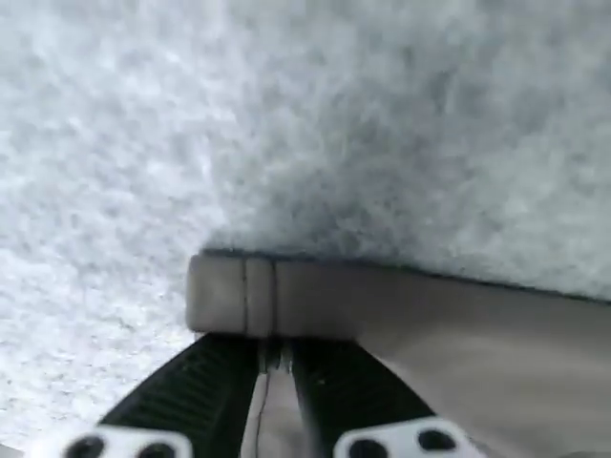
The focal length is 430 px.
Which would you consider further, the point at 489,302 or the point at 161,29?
the point at 489,302

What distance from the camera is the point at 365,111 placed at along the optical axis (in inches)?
2.55

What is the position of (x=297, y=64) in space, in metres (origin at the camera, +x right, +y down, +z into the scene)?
(0.000, -0.022, 0.060)

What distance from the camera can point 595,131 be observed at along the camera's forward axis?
0.216 feet

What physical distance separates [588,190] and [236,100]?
62 mm

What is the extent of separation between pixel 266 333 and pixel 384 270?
3.4 cm

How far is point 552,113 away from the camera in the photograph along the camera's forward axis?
2.51 inches

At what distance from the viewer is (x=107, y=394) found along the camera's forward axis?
0.545ft

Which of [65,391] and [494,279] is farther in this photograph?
[65,391]

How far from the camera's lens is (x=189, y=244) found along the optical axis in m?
0.091

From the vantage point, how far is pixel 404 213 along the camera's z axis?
81 mm

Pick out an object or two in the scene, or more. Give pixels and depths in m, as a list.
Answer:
- cuff (234,297): 0.100 m

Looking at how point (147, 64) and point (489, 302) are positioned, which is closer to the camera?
point (147, 64)

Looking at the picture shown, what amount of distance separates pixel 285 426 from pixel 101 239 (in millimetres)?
105

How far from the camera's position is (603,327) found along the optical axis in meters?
0.103

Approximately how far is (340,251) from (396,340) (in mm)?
33

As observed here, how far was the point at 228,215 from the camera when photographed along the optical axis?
84mm

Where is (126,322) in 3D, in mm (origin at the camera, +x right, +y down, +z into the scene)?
(-46, 26, 119)
